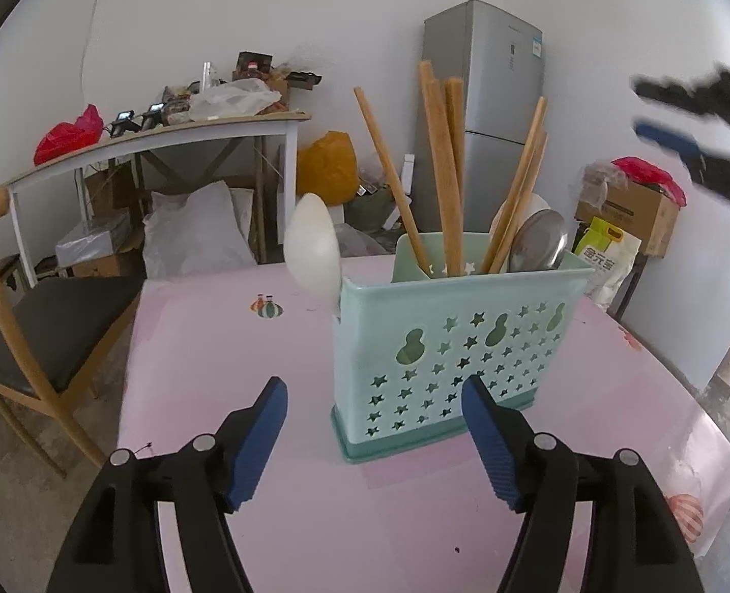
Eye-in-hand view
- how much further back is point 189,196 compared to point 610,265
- 0.212 metres more distance.
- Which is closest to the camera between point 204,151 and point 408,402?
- I'd say point 408,402.
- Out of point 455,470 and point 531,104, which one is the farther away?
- Point 531,104, I'd say.
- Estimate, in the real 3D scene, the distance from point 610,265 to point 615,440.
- roughly 1.114 metres
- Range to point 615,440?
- 0.203 metres, roughly.
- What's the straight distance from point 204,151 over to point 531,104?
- That's roughly 2.026 metres.
